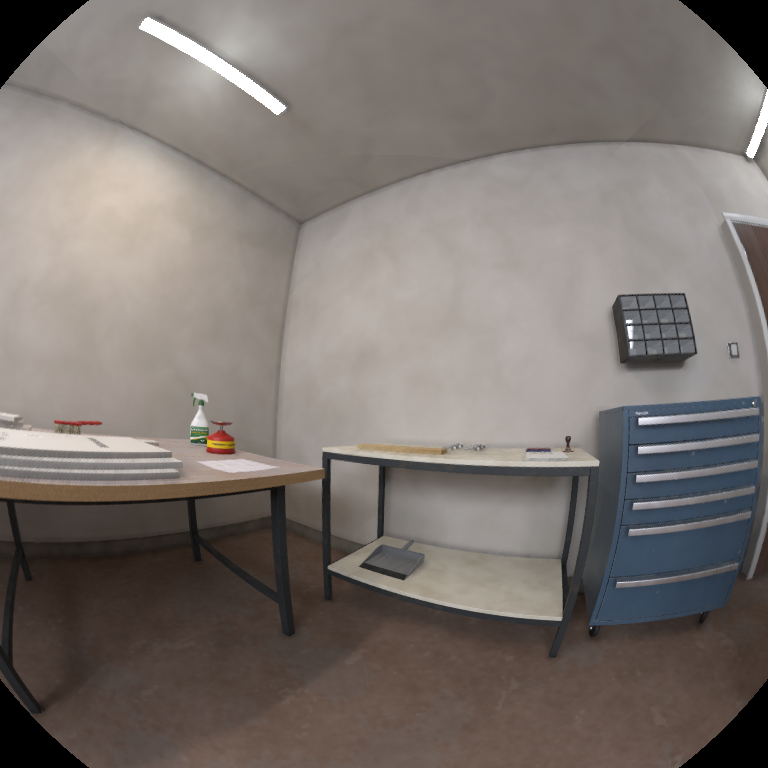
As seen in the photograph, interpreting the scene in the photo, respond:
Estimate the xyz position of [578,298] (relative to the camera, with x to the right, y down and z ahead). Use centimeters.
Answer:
(101.8, -44.7, 124.8)

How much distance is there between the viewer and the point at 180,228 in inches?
58.46

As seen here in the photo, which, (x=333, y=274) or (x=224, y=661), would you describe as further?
(x=333, y=274)

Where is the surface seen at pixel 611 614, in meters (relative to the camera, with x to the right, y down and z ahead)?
(0.842, 0.853, 0.596)

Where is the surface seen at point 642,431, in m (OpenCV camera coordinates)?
(0.856, 0.157, 0.690)

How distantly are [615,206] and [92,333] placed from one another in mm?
3124

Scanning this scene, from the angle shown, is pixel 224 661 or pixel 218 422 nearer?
pixel 224 661

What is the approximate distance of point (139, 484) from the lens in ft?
1.495

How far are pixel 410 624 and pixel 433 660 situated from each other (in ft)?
0.857

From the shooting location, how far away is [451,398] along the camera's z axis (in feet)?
5.121

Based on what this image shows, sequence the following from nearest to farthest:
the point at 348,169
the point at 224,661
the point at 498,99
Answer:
the point at 224,661 → the point at 498,99 → the point at 348,169

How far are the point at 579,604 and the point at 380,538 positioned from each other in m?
1.192

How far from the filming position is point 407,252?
1830mm

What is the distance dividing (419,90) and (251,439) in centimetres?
266.2

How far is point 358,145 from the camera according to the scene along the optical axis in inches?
62.20

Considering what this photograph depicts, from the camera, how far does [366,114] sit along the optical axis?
130.1 cm

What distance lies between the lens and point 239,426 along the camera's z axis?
6.430 feet

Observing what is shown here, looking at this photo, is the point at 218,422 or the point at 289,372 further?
the point at 289,372

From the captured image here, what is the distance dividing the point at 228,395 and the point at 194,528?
3.151 ft

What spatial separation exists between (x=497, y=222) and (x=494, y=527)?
176.7 cm

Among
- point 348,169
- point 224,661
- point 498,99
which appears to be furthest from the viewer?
point 348,169

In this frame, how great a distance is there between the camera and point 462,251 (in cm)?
162.5

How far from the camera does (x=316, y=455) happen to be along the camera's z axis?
2009 millimetres
